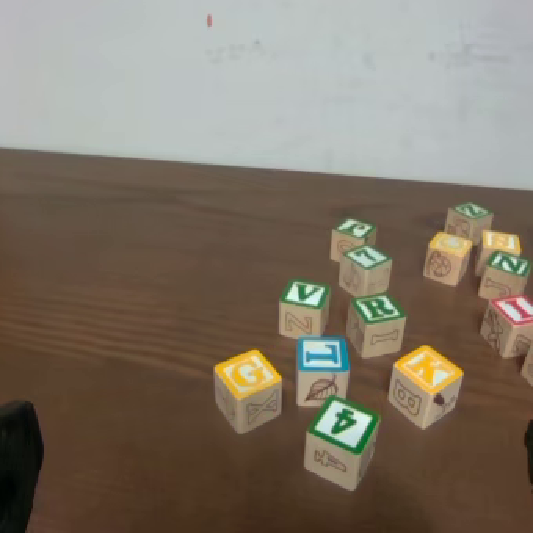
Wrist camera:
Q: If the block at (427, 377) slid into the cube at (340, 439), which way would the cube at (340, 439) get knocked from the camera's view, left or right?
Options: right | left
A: left
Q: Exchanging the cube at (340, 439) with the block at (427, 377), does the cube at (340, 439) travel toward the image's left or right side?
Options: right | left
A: right
